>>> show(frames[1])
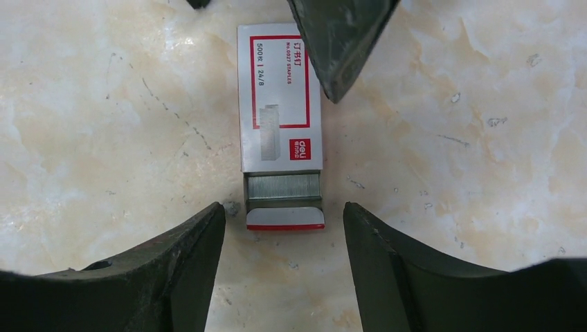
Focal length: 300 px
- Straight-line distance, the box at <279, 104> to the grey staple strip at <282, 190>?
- Approx. 1.7 inches
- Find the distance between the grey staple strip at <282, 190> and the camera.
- Approx. 5.9 inches
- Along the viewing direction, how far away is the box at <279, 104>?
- Approx. 5.6 inches
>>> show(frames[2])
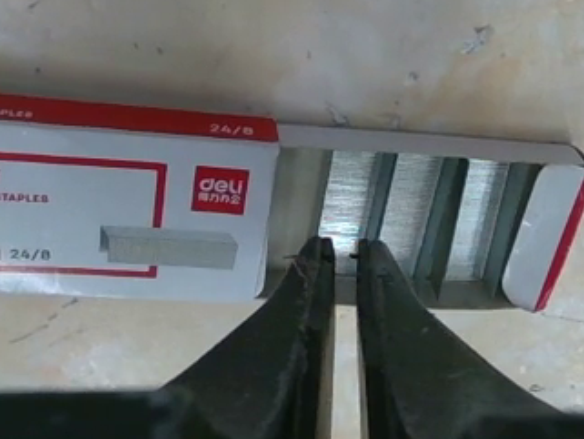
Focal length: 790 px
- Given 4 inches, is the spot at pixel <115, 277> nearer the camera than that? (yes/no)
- No
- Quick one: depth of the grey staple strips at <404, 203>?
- Approx. 6.3 inches
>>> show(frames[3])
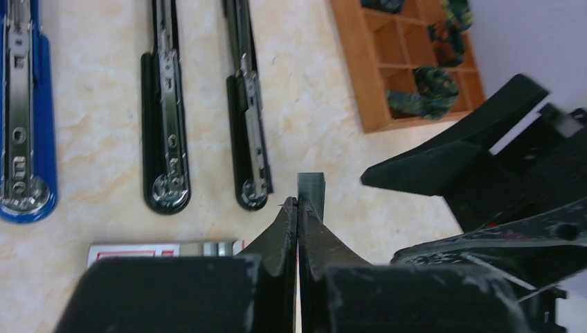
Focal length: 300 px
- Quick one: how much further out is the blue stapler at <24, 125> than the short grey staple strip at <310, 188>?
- Approx. 3.0 inches
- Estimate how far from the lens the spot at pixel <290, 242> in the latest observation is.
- Approx. 3.6 inches
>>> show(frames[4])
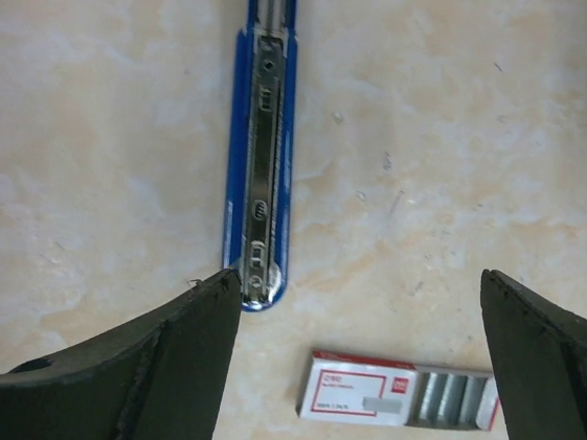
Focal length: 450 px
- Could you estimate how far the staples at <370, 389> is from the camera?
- Approx. 10.6 inches
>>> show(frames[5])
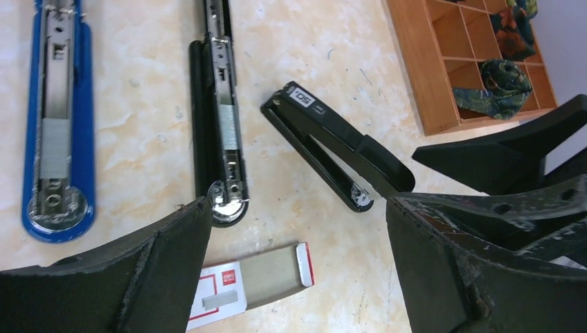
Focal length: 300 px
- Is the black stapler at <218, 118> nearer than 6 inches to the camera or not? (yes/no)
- No
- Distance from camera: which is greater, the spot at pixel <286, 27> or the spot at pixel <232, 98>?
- The spot at pixel <286, 27>
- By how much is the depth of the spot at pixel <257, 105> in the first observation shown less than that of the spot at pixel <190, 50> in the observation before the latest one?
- 4.1 inches
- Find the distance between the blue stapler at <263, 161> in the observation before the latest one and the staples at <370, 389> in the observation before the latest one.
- Approx. 5.9 inches
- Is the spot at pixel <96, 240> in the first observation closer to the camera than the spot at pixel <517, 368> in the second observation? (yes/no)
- Yes
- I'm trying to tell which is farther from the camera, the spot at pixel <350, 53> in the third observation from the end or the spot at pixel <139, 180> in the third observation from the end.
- The spot at pixel <350, 53> in the third observation from the end
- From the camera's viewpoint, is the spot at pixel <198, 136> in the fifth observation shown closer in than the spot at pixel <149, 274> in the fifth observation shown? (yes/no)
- No
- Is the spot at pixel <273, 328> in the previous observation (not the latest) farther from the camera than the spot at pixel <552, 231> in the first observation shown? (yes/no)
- Yes
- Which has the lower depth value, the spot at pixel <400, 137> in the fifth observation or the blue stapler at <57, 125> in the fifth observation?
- The blue stapler at <57, 125> in the fifth observation
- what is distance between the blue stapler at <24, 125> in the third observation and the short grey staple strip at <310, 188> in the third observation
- Approx. 8.6 inches
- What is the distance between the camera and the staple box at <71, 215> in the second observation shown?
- Approx. 5.8 inches
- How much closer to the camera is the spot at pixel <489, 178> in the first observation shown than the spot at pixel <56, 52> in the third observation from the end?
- 3.7 inches
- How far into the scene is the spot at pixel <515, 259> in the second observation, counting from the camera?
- Approx. 6.6 inches
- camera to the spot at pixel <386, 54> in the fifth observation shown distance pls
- Approx. 15.5 inches
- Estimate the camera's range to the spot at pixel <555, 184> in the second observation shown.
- Approx. 6.2 inches
